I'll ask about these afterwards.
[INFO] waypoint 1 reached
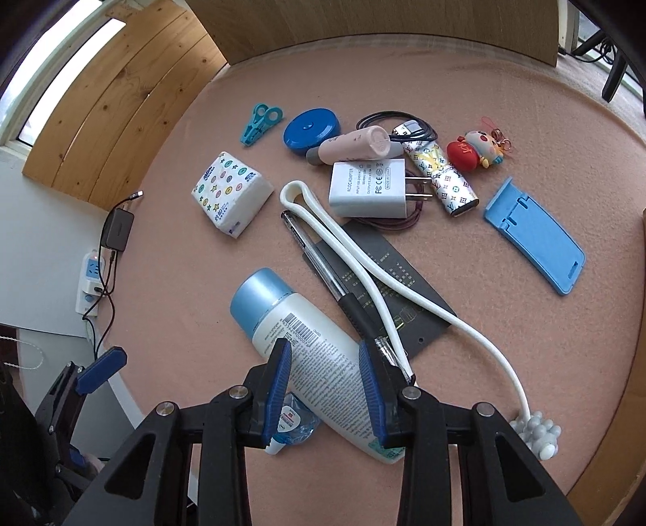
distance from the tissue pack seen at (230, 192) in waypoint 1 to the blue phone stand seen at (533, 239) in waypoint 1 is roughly 0.22 metres
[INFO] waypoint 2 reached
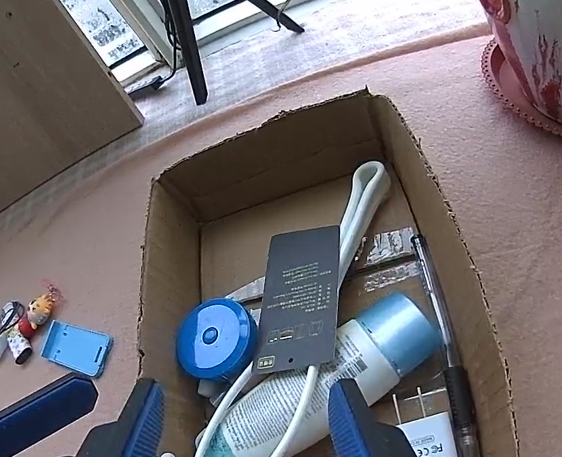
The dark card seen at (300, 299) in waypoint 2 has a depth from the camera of 0.23 metres.
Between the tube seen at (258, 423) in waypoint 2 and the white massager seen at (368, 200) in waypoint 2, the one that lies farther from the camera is the white massager.
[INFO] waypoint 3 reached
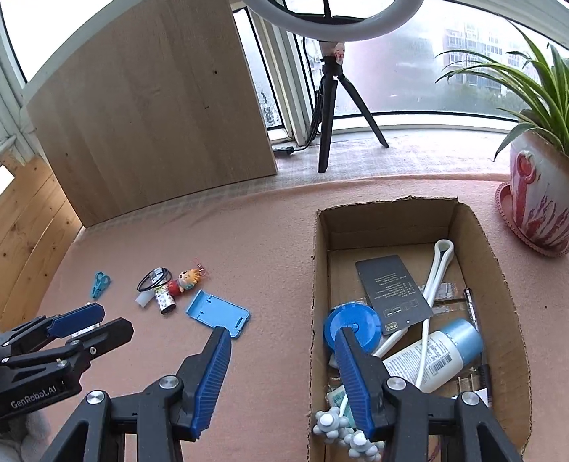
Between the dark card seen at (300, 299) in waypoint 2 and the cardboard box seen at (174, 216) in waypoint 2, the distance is 0.11 metres.
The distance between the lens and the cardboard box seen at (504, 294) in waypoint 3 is 0.16 metres.
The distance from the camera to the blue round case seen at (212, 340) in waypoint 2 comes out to 0.23 metres.
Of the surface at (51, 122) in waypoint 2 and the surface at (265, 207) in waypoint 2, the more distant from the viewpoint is the surface at (51, 122) in waypoint 2.
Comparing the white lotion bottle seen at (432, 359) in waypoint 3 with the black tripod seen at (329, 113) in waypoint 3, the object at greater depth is the black tripod.
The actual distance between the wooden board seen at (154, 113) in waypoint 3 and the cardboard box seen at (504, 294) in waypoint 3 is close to 0.55 metres.
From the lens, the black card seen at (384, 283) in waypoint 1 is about 0.15 metres away.
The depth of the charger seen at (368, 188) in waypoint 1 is 0.14 metres.
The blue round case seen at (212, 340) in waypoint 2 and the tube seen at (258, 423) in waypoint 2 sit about 0.06 metres from each other.
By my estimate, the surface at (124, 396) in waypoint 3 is 0.06 metres from the camera.
